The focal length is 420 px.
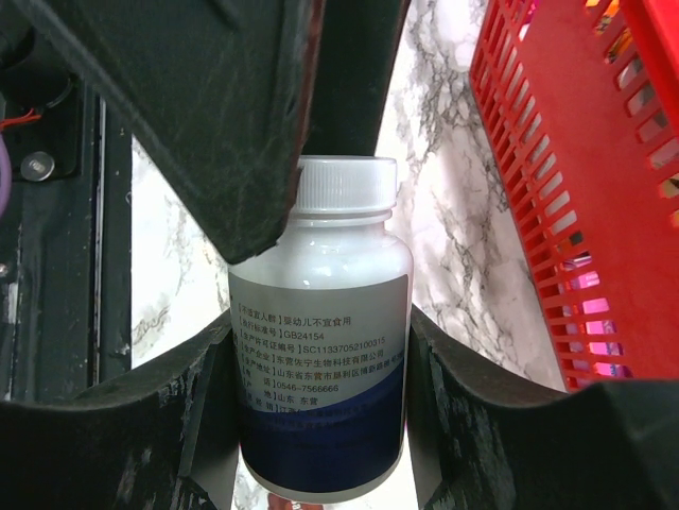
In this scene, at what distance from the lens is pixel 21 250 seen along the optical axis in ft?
1.229

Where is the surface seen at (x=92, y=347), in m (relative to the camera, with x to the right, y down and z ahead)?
(-0.220, 0.080, 0.363)

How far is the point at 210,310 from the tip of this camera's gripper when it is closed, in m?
0.248

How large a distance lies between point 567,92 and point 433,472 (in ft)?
0.855

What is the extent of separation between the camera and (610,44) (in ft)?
0.709

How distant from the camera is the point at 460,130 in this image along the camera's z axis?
1.386 ft

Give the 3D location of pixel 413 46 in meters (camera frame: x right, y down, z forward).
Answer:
(0.077, -0.227, 0.447)

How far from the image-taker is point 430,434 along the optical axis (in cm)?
9.6

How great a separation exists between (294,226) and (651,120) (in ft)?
0.666

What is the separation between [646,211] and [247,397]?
0.222 m

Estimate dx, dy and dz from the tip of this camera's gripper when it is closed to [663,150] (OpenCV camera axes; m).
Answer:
(0.164, -0.072, 0.053)

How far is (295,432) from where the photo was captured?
0.101 meters

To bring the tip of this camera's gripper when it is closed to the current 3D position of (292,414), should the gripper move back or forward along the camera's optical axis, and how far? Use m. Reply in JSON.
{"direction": "back", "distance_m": 0.049}

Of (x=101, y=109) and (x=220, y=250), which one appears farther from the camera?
(x=101, y=109)

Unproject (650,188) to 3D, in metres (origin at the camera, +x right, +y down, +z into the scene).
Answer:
(0.157, -0.035, 0.209)

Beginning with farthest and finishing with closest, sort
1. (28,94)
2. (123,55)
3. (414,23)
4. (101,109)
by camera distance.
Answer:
(414,23) → (101,109) → (28,94) → (123,55)

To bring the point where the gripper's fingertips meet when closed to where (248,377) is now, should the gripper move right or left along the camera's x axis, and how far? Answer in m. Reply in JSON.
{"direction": "left", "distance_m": 0.018}

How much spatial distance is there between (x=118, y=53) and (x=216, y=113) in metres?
0.017

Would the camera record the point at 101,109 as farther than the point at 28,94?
Yes

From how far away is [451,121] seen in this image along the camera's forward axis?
0.425m

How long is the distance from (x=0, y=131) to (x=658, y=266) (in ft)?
1.780

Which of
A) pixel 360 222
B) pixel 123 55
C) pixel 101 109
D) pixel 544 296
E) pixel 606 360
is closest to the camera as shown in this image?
pixel 123 55

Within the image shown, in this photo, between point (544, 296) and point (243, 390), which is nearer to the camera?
point (243, 390)

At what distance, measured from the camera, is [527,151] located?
0.332 m

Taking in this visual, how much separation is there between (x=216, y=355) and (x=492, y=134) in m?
0.368

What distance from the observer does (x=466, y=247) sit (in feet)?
1.284

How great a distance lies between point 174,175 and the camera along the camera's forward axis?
2.69 inches
